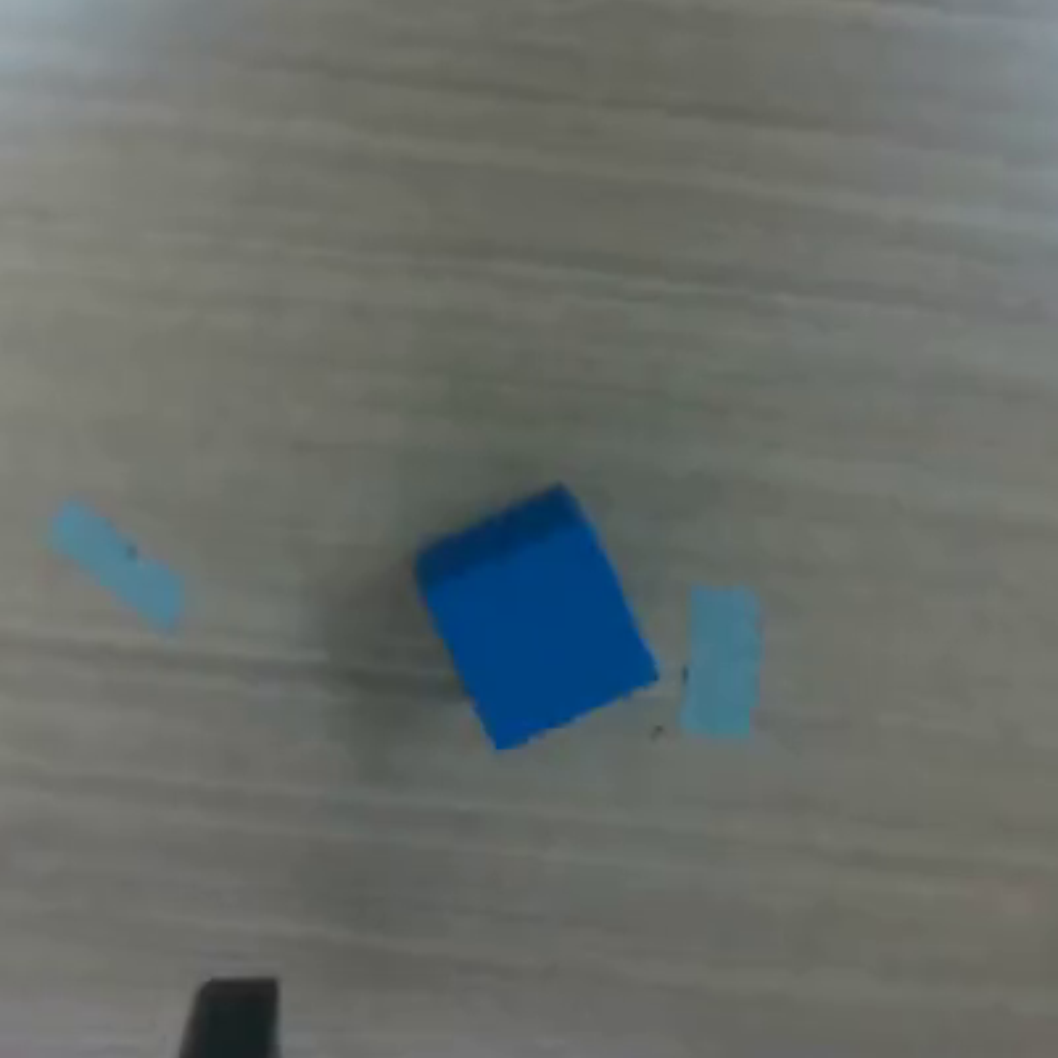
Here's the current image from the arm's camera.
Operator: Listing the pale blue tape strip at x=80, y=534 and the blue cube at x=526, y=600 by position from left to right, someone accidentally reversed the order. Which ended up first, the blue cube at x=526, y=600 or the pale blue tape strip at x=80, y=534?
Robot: The blue cube
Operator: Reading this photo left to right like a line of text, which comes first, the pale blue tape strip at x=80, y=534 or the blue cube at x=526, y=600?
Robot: The pale blue tape strip
